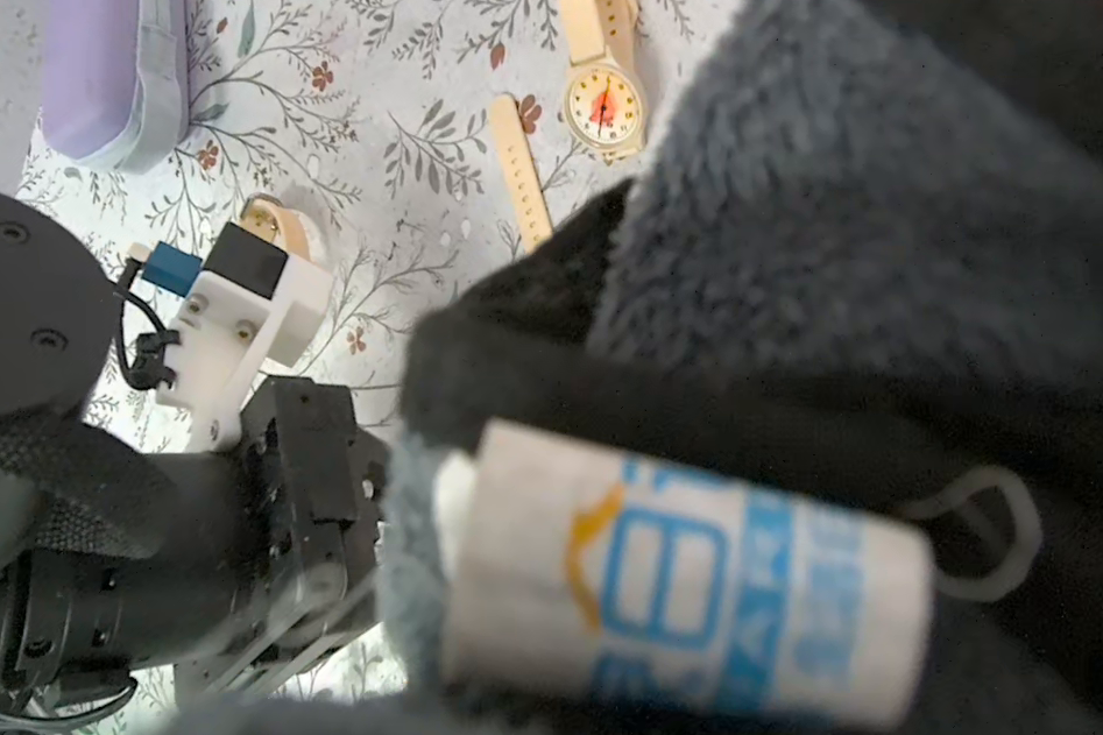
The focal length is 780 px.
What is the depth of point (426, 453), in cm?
6.4
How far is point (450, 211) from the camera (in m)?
0.345
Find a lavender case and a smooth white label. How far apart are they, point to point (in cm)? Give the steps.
Lavender case: pixel (112, 113), depth ≈ 40.7 cm
Smooth white label: pixel (663, 584), depth ≈ 5.9 cm
Gap in the image plane ≈ 27.5 cm
Depth gap = 40.7 − 5.9 = 34.8 cm
Total distance = √(gap in the image plane² + depth gap²) = √(27.5² + 34.8²) = 44.4 cm
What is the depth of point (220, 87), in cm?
43.2
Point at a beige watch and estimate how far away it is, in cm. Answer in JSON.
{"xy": [608, 118], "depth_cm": 29.1}
